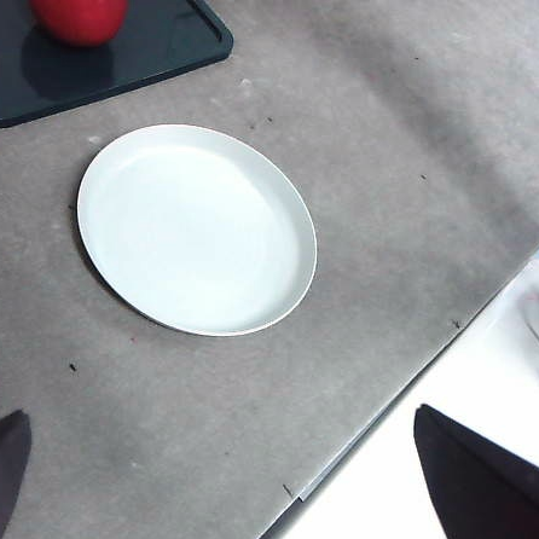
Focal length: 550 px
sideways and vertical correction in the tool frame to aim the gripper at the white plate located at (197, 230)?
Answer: 22 millimeters to the left, then 34 millimeters down
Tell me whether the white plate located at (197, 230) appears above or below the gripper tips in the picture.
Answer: Above
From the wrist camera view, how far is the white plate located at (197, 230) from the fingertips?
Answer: 313 millimeters
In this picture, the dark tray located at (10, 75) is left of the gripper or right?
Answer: Left
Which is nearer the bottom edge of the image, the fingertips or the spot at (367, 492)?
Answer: The spot at (367, 492)
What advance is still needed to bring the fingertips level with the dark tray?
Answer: 357 millimeters
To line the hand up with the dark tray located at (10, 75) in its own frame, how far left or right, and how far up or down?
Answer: 168 millimeters to the left, then 78 millimeters up
